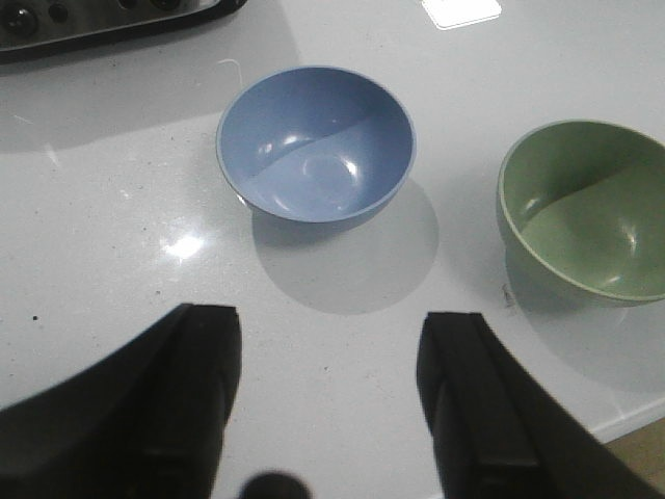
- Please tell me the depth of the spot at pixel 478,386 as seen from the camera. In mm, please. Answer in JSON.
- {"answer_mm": 88}
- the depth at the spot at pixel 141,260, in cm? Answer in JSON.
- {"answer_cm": 35.9}
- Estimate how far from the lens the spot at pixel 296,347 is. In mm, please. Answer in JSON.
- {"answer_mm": 330}
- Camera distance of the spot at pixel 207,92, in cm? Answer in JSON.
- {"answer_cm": 44.2}
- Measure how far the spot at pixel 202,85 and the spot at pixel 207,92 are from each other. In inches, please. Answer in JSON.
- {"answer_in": 0.3}
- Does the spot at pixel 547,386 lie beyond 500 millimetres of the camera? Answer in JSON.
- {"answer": false}
